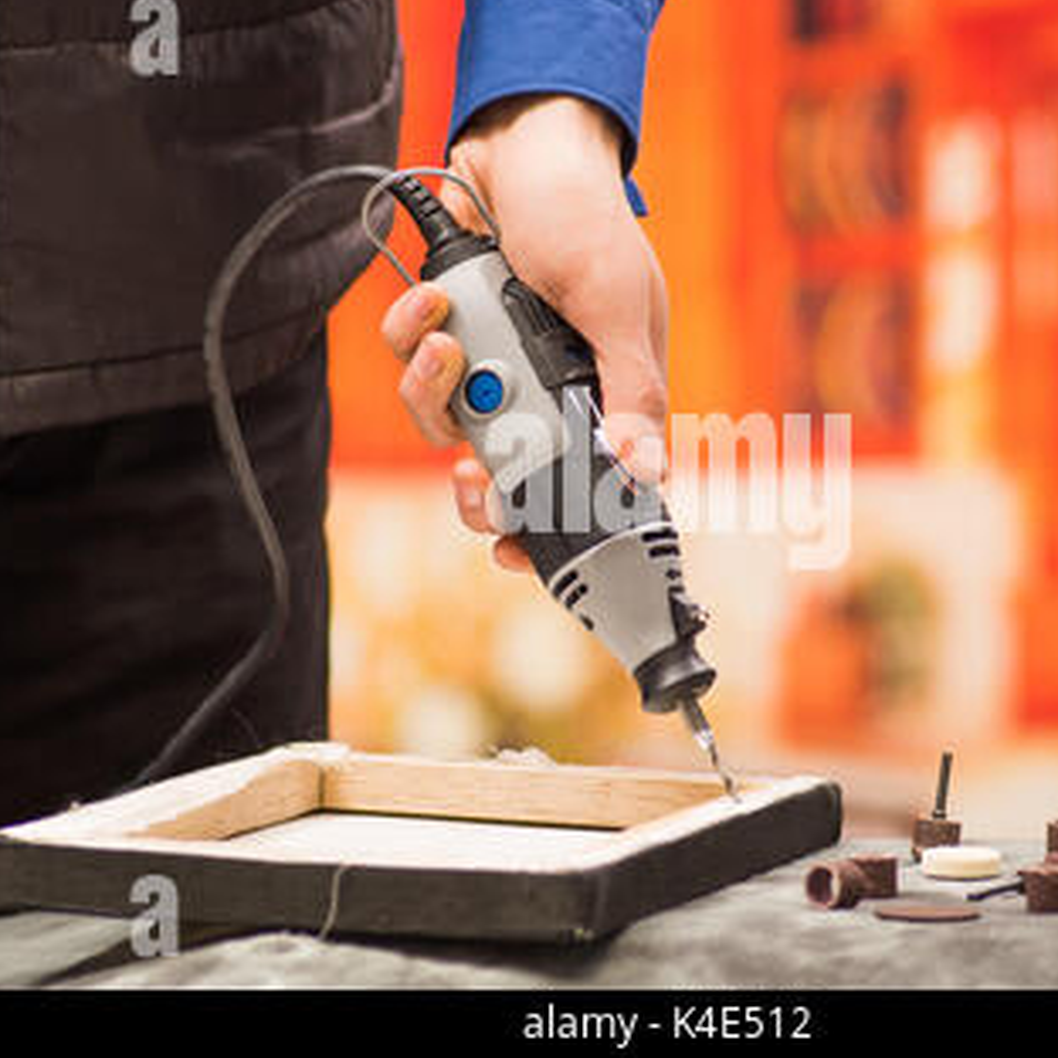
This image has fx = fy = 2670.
The distance of the rotary tool at <517, 452> from the wooden frame at <412, 846> is about 15cm.
From the viewpoint of this photo, the rotary tool at <517, 452> is 94cm away.
